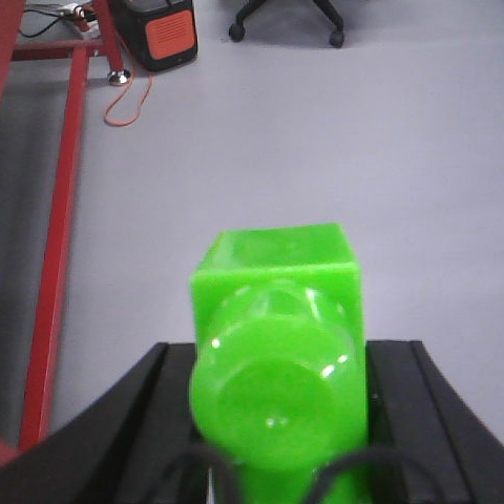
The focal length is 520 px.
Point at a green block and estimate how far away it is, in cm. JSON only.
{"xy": [278, 385], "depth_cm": 9.0}
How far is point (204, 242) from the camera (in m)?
1.397
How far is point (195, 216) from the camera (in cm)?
145.0
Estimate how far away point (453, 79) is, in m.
1.842
